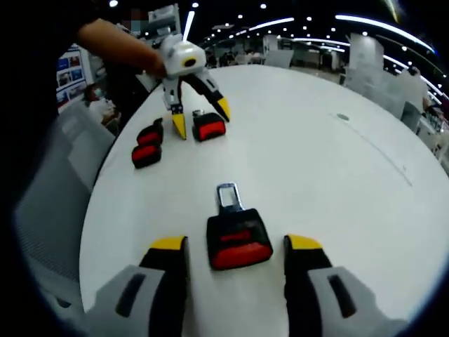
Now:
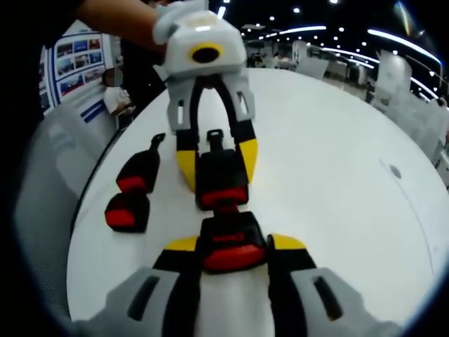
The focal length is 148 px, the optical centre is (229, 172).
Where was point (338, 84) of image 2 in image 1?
[312, 72]
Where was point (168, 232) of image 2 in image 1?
[176, 158]
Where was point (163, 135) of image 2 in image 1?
[161, 118]
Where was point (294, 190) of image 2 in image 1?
[252, 128]
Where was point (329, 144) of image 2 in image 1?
[280, 106]
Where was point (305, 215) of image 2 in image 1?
[260, 136]
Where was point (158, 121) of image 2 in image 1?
[153, 114]
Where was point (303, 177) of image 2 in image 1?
[258, 122]
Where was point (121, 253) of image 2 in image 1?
[142, 180]
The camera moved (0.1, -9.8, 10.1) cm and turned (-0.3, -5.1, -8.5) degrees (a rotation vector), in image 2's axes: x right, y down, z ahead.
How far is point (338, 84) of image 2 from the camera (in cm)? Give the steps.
Same point in image 1: (312, 72)
Lens distortion: too large to triangulate
Estimated depth ≈ 340.3 cm
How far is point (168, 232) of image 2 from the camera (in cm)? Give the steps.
Same point in image 1: (176, 158)
Lens distortion: too large to triangulate
Estimated depth ≈ 13.6 cm
